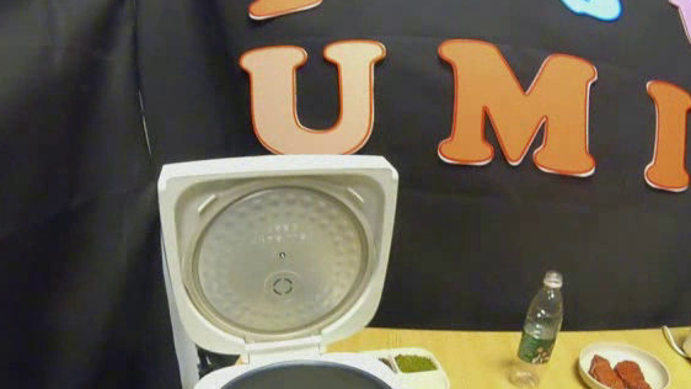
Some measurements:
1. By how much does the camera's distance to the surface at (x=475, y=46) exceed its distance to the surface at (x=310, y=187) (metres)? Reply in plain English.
Roughly 0.371 m farther from the camera.
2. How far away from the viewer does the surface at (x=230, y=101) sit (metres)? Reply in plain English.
The depth is 0.897 m.
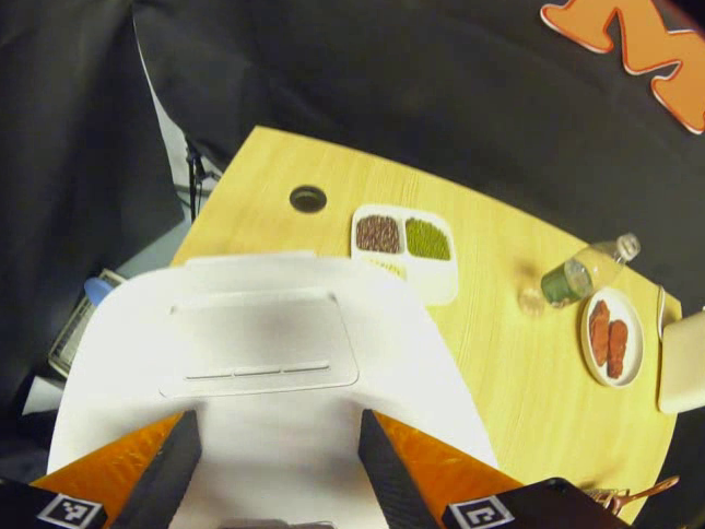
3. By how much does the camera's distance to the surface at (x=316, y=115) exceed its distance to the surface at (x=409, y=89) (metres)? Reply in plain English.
Roughly 0.128 m farther from the camera.
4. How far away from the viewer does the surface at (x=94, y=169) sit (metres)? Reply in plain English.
The depth is 0.581 m.
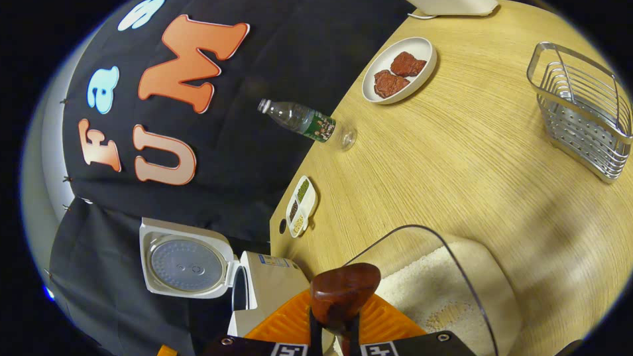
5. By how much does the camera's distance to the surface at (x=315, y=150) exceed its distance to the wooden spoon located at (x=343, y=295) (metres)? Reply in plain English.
Roughly 0.611 m farther from the camera.
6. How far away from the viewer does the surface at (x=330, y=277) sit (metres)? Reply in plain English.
The depth is 0.085 m.
